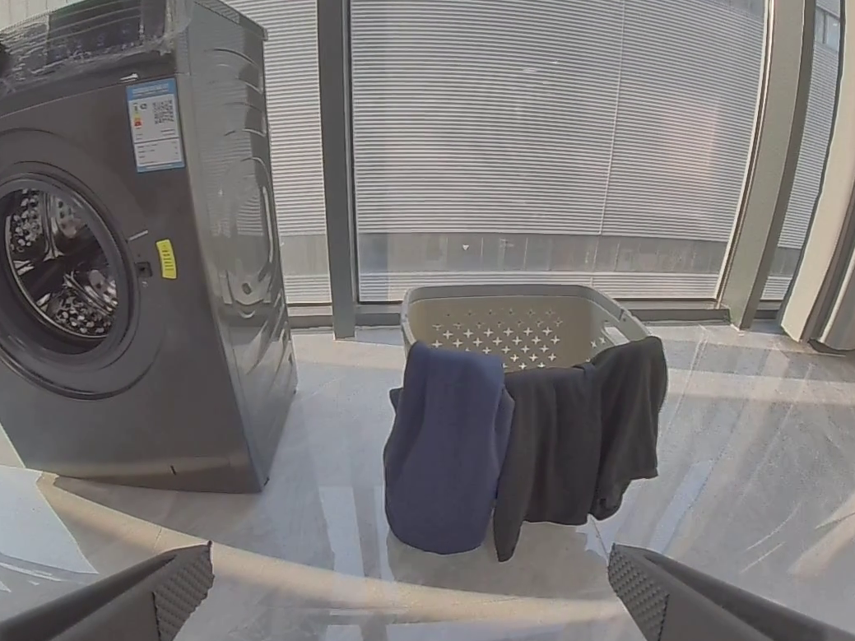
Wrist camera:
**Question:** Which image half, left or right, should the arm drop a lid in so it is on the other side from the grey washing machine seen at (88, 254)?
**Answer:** right

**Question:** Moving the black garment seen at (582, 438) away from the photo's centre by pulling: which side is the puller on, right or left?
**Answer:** right

